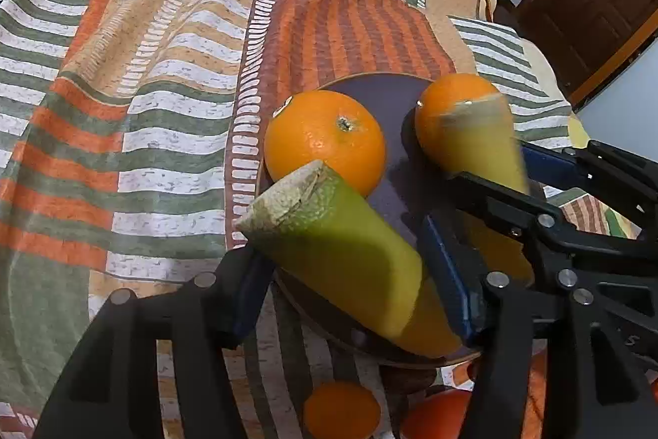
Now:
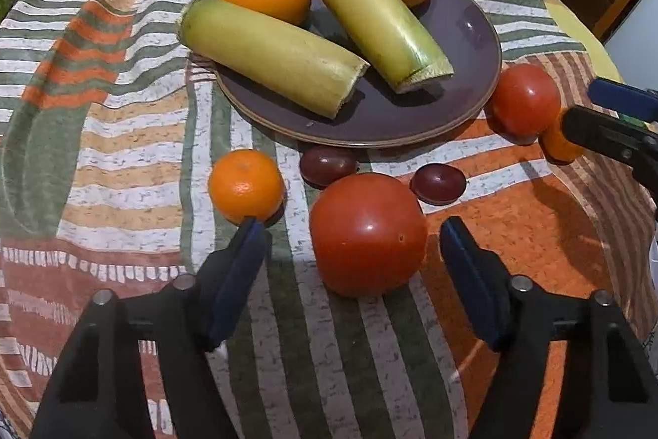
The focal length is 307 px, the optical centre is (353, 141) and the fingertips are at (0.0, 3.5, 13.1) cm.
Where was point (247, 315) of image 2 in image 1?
out of view
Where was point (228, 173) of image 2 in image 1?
[335, 417]
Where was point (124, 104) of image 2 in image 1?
[135, 275]
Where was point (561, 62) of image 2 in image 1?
[582, 209]
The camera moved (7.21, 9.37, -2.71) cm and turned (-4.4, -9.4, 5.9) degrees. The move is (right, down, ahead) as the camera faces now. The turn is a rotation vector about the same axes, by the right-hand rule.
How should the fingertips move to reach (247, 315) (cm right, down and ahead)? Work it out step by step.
Match in image 1: out of view, so can't triangulate
Depth by eye: about 11.1 cm
Right of the camera: about -4.5 cm
Down from the camera: about 7.5 cm
From the fingertips = (right, down, depth) - fingertips = (-4.5, 7.5, 11.1) - (0.0, 3.5, 13.1) = (-4.5, 4.0, -2.0) cm
If I closed now, would that point be between the fingertips? no
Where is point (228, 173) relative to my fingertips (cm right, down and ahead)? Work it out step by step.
Match in image 1: (335, 417)
Lens distortion: too large to triangulate
Depth by eye: about 12.1 cm
Right of the camera: about -5.2 cm
Down from the camera: about 1.3 cm
From the fingertips = (right, down, depth) - fingertips = (-5.2, 1.3, 12.1) - (0.0, 3.5, 13.1) = (-5.2, -2.2, -1.0) cm
If I closed now, would that point be between the fingertips? no
